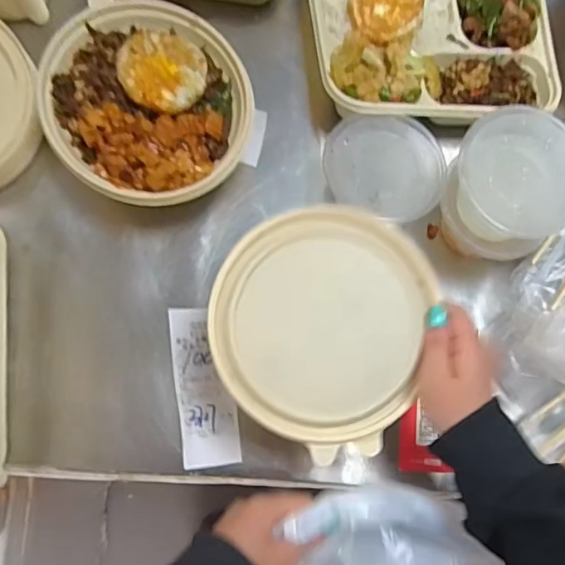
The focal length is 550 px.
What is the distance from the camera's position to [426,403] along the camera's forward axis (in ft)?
1.293

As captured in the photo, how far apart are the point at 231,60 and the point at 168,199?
14.6 centimetres

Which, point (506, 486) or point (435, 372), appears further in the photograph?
point (435, 372)

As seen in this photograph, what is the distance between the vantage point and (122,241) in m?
0.579

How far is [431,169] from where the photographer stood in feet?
1.737

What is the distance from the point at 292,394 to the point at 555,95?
419mm

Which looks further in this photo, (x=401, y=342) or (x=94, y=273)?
(x=94, y=273)

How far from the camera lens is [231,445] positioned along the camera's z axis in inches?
20.10

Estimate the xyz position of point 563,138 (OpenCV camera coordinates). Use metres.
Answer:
(0.244, -0.119, 0.475)

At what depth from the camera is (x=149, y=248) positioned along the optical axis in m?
0.575

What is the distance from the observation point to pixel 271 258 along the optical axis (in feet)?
1.402

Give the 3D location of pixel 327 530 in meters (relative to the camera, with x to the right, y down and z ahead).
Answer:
(0.034, 0.190, 0.387)

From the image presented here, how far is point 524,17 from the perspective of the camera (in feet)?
1.956

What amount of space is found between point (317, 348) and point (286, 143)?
0.856ft

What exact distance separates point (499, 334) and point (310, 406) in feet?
0.749

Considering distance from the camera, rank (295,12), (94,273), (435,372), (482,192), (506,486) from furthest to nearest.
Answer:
(295,12) → (94,273) → (482,192) → (435,372) → (506,486)

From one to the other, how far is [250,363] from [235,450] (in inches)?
4.95

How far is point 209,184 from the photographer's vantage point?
20.57 inches

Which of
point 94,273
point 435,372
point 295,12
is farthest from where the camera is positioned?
point 295,12

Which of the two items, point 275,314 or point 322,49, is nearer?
point 275,314

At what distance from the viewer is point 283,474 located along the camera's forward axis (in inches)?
20.42

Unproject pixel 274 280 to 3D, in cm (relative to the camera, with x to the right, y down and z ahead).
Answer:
(-0.4, 0.3, 42.8)

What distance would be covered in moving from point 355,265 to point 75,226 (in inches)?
11.51
